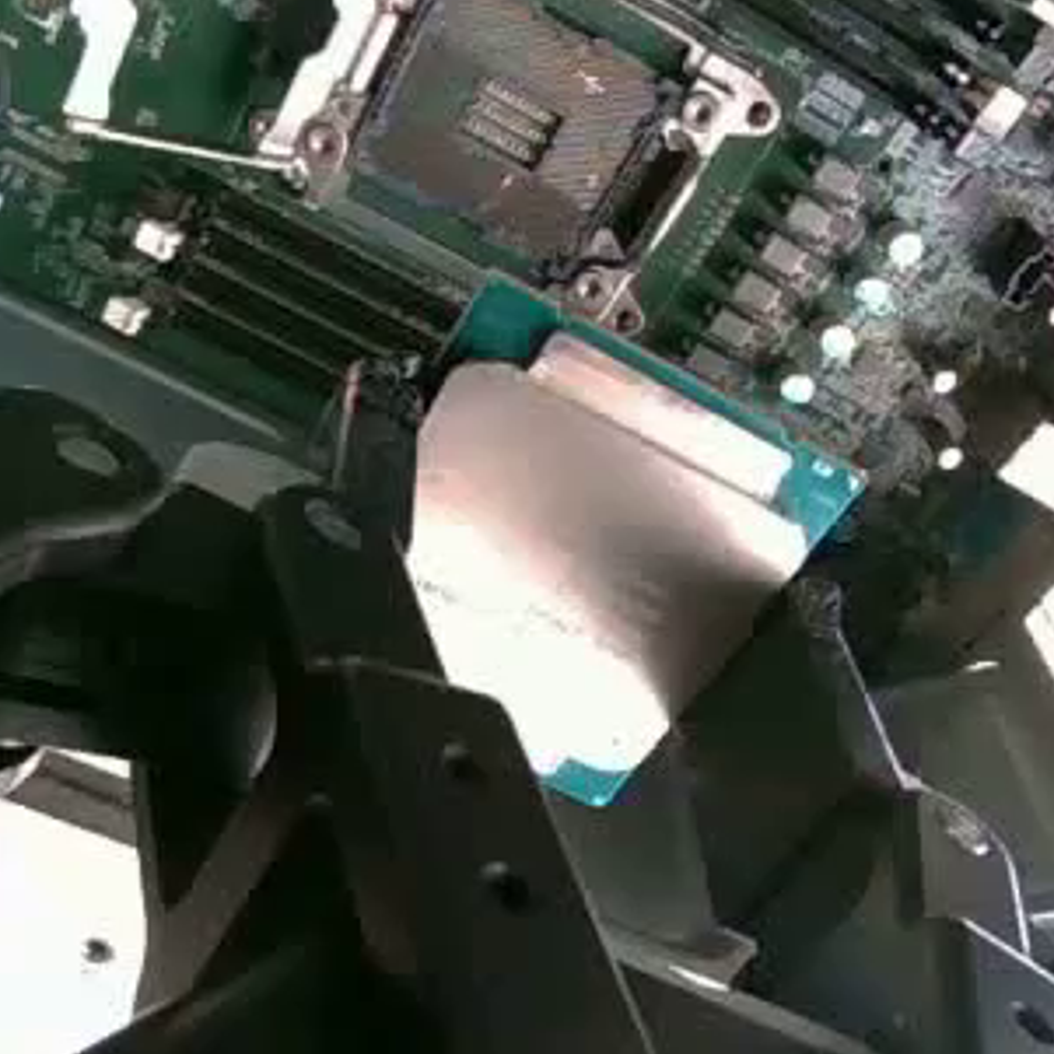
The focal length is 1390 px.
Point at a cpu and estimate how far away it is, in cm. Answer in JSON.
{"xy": [614, 534], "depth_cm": 15.5}
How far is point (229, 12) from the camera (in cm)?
29.8
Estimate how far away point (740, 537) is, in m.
0.16
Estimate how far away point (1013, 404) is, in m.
0.33
